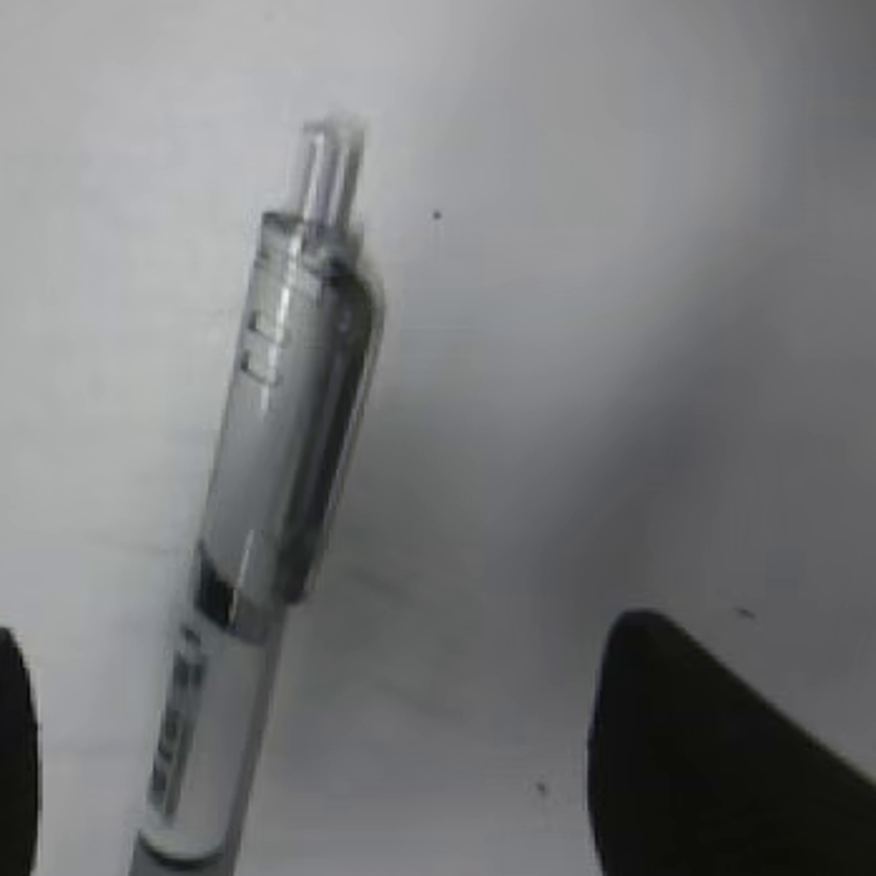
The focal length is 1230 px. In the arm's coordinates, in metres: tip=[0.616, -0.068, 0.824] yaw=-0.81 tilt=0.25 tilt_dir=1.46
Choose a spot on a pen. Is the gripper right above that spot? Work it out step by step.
Pen: at (249, 636)
Going straight down, the gripper lands at: (363, 577)
Gap right in the picture ≈ -0.014 m
Gap up in the picture ≈ -0.006 m
Picture right, in the arm's axes = (cos(yaw), sin(yaw)) = (cos(-0.81), sin(-0.81)) = (0.689, -0.724)
Picture up, in the arm's axes = (-sin(yaw), cos(yaw)) = (0.724, 0.689)
Move = gap right · picture right + gap up · picture up = -0.014 · (0.689, -0.724) + (-0.006) · (0.724, 0.689) = (-0.014, 0.006) m
New position = tip + move = (0.616, -0.068) + (-0.014, 0.006) = (0.602, -0.062) m
Length of the move = √((-0.014)² + 0.006²) = 0.015 m
Lined up (within 0.02 m)? 0.015 < 0.02, so yes
